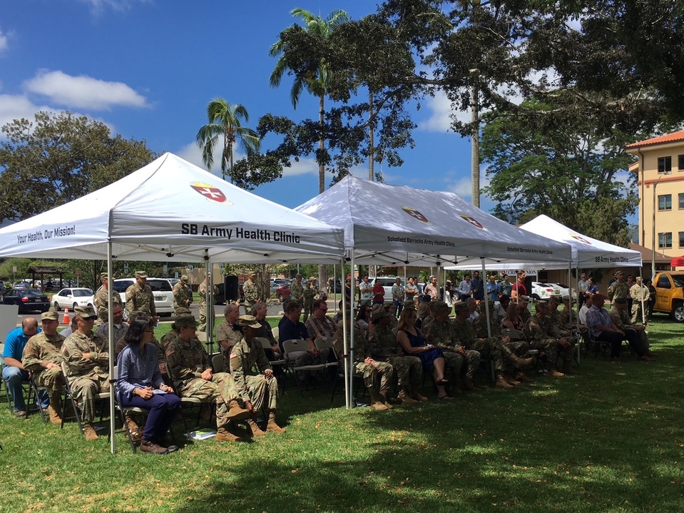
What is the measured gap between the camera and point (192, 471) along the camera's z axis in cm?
518

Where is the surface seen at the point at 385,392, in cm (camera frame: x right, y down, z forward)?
(56, 173, 776)

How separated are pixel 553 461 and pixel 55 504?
13.6 feet

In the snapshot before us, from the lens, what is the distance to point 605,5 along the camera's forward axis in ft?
34.3

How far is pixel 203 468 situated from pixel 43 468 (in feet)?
4.64

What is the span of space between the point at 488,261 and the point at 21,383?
10.6 m

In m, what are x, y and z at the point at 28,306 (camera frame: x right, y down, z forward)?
(-13.38, 2.13, 25.73)

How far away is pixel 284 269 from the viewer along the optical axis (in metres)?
65.4

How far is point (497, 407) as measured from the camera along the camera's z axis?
7733 mm

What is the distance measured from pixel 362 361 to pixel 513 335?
369 centimetres

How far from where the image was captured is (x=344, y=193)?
924 centimetres

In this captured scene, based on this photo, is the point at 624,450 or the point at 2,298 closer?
the point at 624,450

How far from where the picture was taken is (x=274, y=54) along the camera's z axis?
33375 millimetres

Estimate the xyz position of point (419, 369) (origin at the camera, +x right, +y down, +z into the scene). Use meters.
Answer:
(1.03, 1.50, 8.08)

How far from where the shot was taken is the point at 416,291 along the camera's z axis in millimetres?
24856

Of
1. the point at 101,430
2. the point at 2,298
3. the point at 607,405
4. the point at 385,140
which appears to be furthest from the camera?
the point at 2,298

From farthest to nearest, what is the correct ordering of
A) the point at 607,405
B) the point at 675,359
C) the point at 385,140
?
1. the point at 385,140
2. the point at 675,359
3. the point at 607,405

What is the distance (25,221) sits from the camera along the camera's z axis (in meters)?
7.76

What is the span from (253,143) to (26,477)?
1317 inches

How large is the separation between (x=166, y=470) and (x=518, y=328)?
761 centimetres

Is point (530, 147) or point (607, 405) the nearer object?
point (607, 405)

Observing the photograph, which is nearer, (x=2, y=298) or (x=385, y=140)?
(x=385, y=140)

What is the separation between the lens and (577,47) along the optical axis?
12199 millimetres
